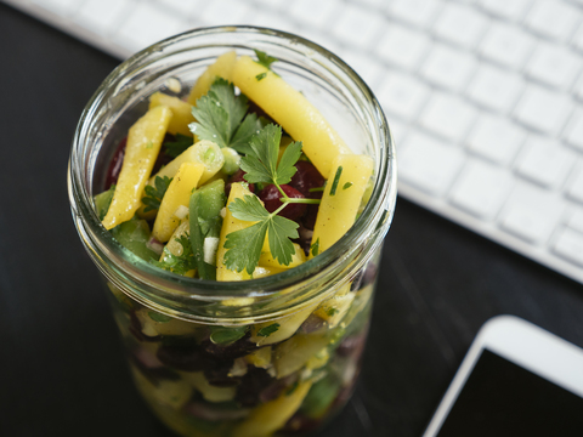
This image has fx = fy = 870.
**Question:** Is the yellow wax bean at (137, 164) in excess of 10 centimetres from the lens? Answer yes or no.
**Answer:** Yes.

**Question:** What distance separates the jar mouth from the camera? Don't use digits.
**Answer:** Eighteen centimetres.

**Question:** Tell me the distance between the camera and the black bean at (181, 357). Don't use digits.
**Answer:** Twenty-one centimetres.

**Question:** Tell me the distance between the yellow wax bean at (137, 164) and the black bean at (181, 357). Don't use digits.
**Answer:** Five centimetres.

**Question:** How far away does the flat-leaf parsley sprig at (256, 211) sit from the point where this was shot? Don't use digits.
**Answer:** Nineteen centimetres.

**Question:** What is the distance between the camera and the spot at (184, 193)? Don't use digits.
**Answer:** Nineteen centimetres.

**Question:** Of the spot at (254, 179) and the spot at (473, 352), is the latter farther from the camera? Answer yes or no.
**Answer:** Yes.

